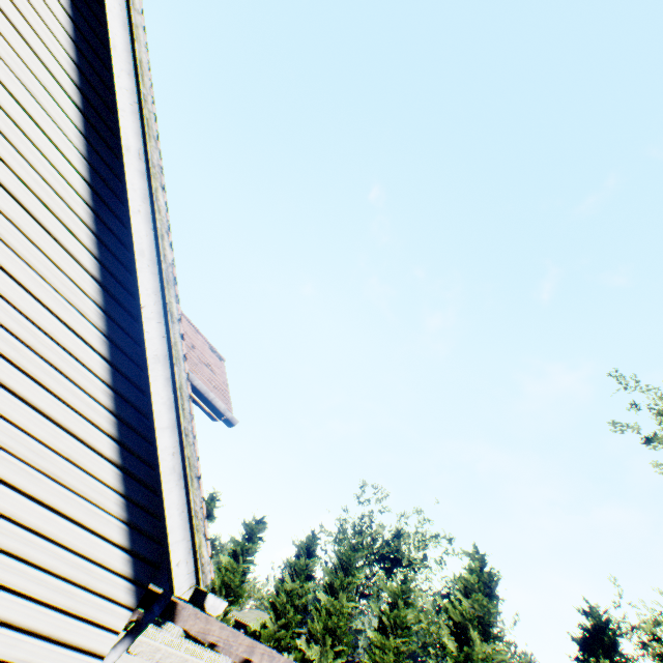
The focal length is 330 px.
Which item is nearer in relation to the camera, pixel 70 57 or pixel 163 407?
pixel 163 407

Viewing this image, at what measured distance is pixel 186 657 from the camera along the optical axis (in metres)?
22.0

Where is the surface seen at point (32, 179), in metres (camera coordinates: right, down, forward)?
(-2.62, -1.33, 2.91)

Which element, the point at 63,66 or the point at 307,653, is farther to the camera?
the point at 307,653

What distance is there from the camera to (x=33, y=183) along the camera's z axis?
2.91 m

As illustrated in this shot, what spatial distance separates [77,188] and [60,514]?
115 inches

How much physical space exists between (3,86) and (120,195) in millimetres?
1103

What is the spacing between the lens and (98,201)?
332 centimetres

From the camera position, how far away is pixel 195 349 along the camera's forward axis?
5926mm

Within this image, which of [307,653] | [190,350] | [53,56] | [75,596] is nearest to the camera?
[75,596]

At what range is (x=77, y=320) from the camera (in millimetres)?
3014

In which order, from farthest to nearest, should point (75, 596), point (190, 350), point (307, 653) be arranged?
point (307, 653) → point (190, 350) → point (75, 596)

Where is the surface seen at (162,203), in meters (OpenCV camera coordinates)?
(-1.70, -1.29, 3.33)

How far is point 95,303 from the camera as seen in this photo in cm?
316

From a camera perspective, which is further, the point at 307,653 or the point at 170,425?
the point at 307,653

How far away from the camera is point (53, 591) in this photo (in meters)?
2.61

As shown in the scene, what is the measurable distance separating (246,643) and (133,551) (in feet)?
7.16

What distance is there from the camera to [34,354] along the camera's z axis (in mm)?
2736

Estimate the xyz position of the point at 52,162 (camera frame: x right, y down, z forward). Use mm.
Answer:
(-2568, -1558, 3049)

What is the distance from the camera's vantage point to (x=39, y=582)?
8.37 ft

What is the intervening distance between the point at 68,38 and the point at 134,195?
5.85 feet

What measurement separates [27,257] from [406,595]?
32.3m

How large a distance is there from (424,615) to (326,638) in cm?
5988
